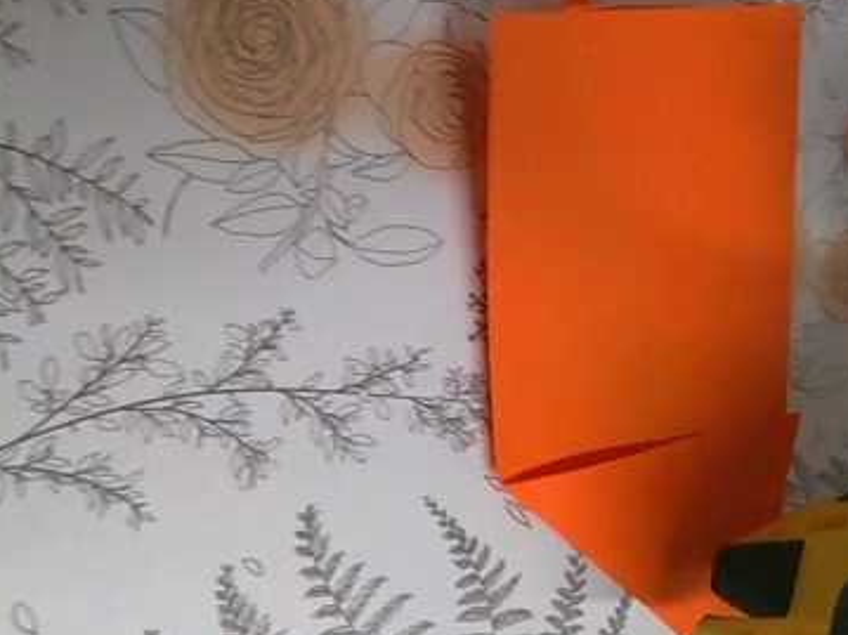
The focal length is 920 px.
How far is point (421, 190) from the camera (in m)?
0.192
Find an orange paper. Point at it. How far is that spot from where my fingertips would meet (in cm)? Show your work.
Where the fingertips would meet: at (377, 623), depth ~ 9.4 cm
Orange paper: at (643, 126), depth ~ 20.7 cm
Ahead = object depth - fingertip depth = 20.7 - 9.4 = 11.3 cm
Right of the fingertips ~ 6.2 cm
Down from the fingertips ~ -7.1 cm
Distance = sqrt(ahead**2 + right**2 + down**2) = sqrt(11.3**2 + 6.2**2 + (-7.1)**2) = 14.7 cm
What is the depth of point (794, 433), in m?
0.252
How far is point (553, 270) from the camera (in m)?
0.204
